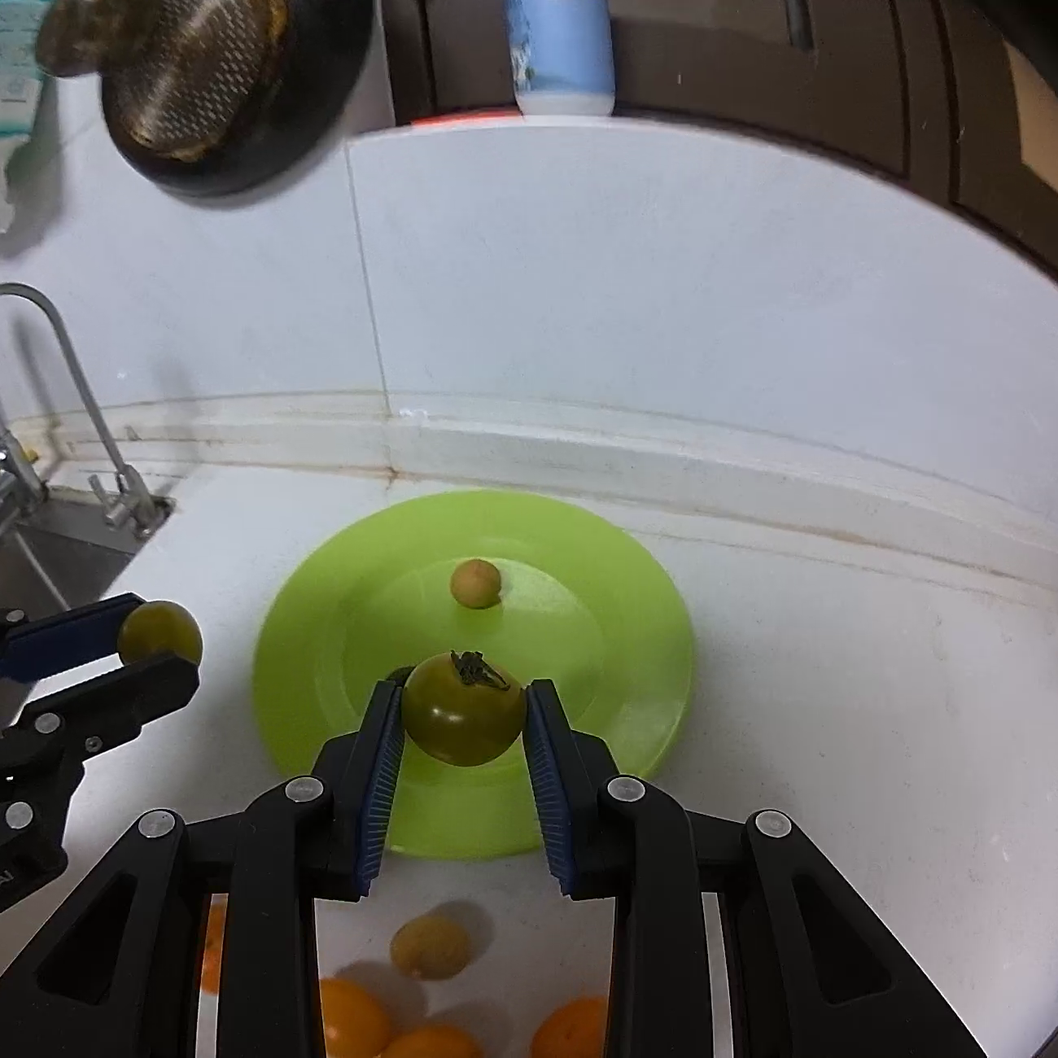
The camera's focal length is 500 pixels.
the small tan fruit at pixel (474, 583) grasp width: 0.028 m
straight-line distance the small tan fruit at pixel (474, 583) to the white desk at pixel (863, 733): 0.232 m
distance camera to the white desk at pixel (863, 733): 0.190 m
